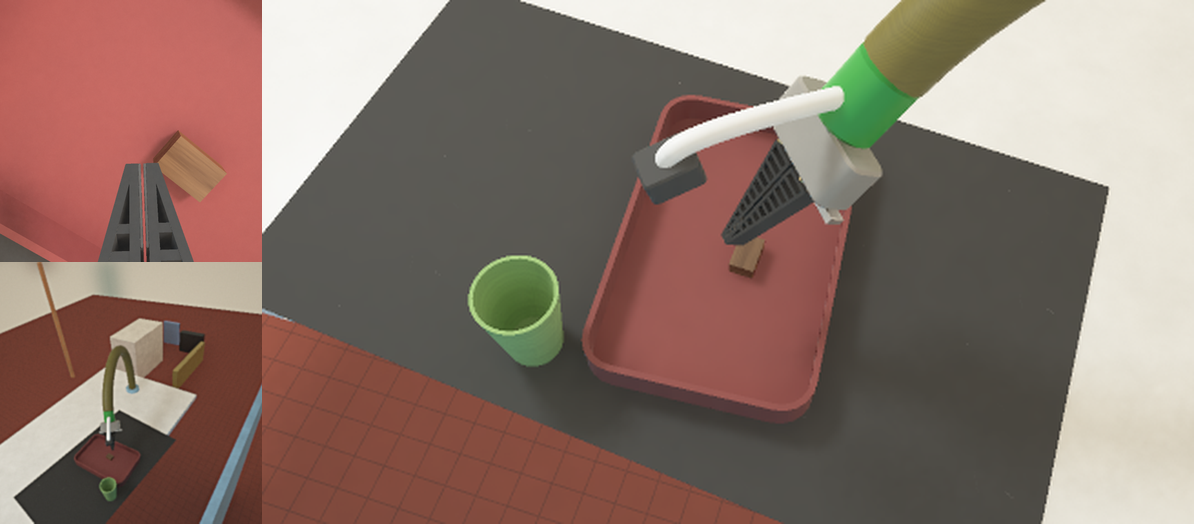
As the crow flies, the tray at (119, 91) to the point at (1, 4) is 74 millimetres.
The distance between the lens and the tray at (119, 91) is 192 millimetres.
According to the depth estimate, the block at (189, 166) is 188 millimetres from the camera.
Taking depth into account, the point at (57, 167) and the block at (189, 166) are 74 millimetres apart.
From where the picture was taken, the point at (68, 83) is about 191 millimetres away.
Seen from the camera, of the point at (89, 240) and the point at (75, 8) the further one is the point at (89, 240).
